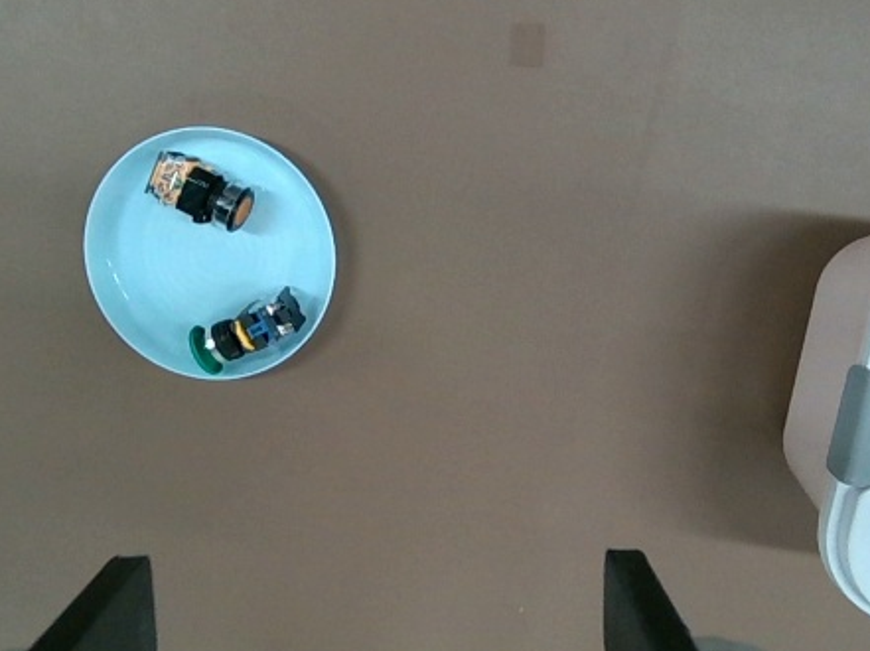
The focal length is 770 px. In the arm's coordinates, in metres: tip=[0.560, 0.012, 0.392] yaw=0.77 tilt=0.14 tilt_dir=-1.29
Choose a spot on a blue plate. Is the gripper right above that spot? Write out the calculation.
Blue plate: at (170, 275)
Going straight down, the gripper lands at: (453, 250)
Error right in the image: about -0.210 m
Error up in the image: about -0.017 m
Image right, in the arm's axes = (cos(yaw), sin(yaw)) = (cos(0.77), sin(0.77)) = (0.718, 0.696)
Image up, in the arm's axes = (-sin(yaw), cos(yaw)) = (-0.696, 0.718)
Move = error right * image right + error up * image up = -0.210 * (0.718, 0.696) + (-0.017) * (-0.696, 0.718) = (-0.139, -0.158) m
New position = tip + move = (0.560, 0.012) + (-0.139, -0.158) = (0.421, -0.146) m
Length of the move = sqrt((-0.139)^2 + (-0.158)^2) = 0.210 m
Lined up (within 0.02 m)? 0.210 >= 0.02, so no
